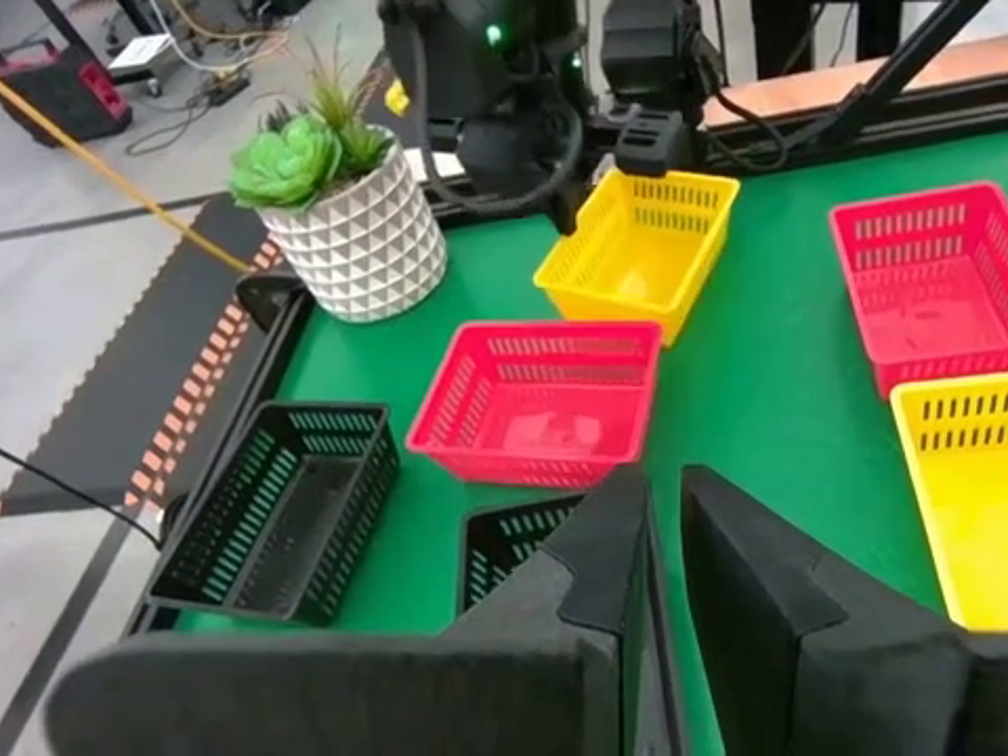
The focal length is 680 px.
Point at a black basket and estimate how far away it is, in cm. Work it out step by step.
Pixel: (259, 559)
Opposite edges: (237, 614), (328, 405)
Apparent size = sqrt((328 - 237)^2 + (614 - 405)^2) = 228 px
Real size: about 15.2 cm
Distance = focal length * real size / apparent size = 680 * 15.2 / 228 = 45.3 cm
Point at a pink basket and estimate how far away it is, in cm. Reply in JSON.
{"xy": [960, 305], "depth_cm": 47.8}
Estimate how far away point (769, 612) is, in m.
0.07
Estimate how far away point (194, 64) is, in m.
3.87
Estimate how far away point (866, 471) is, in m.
0.42
